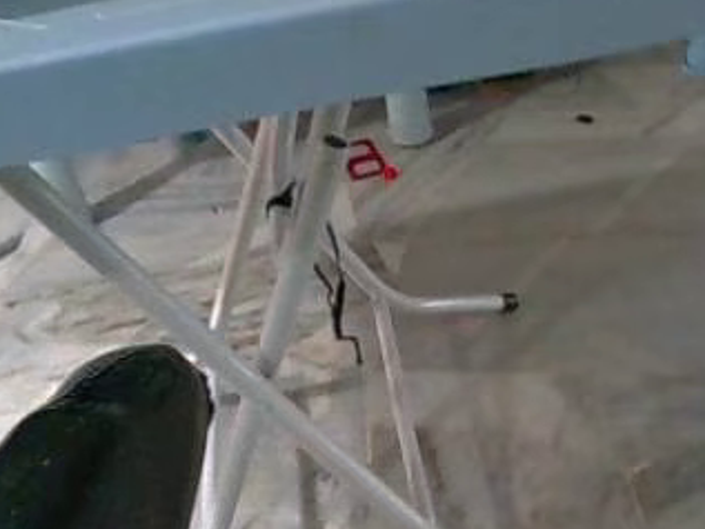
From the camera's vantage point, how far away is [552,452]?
106.1 cm

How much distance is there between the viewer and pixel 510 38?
39.0 centimetres

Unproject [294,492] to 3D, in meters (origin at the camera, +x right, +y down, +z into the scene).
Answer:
(-0.070, 0.279, 1.084)

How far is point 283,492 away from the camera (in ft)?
3.56

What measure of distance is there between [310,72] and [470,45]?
6.9 cm

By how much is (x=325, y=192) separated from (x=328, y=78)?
28.7cm

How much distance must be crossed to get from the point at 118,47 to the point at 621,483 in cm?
82.0

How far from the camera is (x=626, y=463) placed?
103.1 centimetres

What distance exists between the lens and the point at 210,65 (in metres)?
0.39

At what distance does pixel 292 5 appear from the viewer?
39.3 centimetres

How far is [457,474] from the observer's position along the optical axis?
106.0 centimetres

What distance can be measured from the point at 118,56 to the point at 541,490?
79.2 centimetres

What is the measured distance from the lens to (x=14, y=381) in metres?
1.33

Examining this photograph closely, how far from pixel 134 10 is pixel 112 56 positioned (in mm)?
39

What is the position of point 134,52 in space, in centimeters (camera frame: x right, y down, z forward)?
(-8.9, -8.7, 38.7)

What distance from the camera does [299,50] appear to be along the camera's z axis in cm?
38.8

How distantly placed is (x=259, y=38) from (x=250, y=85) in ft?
0.06

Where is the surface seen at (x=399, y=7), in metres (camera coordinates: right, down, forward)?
(0.020, -0.106, 0.385)
